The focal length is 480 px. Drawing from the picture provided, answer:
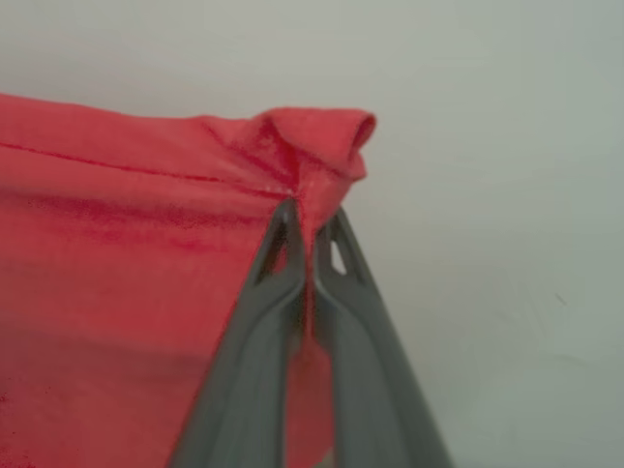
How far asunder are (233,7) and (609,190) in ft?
0.633

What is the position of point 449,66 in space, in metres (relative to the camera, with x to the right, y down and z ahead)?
(0.059, -0.072, 0.196)

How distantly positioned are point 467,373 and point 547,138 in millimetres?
172

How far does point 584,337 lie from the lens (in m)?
0.283

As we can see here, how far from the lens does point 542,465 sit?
1.222 feet

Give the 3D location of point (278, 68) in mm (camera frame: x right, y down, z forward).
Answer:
(-15, -75, 205)

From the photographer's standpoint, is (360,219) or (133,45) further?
(360,219)

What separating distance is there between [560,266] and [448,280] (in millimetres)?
59

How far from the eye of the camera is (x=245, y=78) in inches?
8.25

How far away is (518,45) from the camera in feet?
0.612

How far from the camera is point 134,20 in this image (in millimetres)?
198

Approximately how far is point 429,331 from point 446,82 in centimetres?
15.9

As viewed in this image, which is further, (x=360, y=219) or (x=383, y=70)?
(x=360, y=219)

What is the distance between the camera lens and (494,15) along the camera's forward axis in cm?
18.1

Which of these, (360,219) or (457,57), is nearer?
(457,57)

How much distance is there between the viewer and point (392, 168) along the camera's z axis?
9.04 inches

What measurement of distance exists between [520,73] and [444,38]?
36 millimetres

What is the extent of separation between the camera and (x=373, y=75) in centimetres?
20.2

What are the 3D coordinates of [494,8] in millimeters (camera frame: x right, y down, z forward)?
(73, -90, 179)

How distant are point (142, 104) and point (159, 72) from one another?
2.1 cm

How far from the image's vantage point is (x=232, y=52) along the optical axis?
20.2 centimetres
